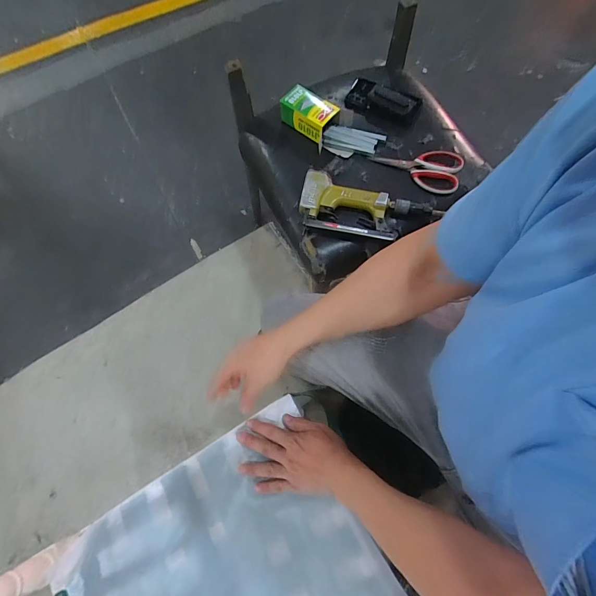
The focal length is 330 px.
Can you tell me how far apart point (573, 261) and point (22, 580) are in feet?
2.45

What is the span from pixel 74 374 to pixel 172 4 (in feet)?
6.07

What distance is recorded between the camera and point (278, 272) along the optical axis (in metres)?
1.15

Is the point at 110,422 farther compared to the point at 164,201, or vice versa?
the point at 164,201

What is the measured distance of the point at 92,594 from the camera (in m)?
0.51

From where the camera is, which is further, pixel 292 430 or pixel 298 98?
pixel 298 98

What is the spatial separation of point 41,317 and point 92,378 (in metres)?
0.31

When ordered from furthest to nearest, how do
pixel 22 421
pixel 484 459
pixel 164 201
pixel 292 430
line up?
pixel 164 201 > pixel 22 421 > pixel 292 430 > pixel 484 459

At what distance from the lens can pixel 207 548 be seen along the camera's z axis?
0.52 metres

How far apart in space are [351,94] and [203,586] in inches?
38.51

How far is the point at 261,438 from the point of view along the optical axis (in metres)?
0.55

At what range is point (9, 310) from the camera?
1.14m

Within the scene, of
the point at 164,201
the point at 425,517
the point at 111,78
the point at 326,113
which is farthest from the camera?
the point at 111,78

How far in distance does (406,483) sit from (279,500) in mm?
525

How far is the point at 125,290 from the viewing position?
117.6 centimetres

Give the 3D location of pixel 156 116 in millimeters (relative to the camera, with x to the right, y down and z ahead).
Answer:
(-621, -797, 1462)

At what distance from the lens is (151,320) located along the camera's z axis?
1061 millimetres

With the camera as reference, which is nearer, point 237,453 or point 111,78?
point 237,453

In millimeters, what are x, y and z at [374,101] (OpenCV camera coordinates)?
(170, -438, 744)

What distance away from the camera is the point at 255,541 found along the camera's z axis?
523 mm

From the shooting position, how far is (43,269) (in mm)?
1156

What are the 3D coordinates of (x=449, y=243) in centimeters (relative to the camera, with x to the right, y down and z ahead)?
(15.8, -5.7, 34.7)

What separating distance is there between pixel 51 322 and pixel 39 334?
5.1 centimetres
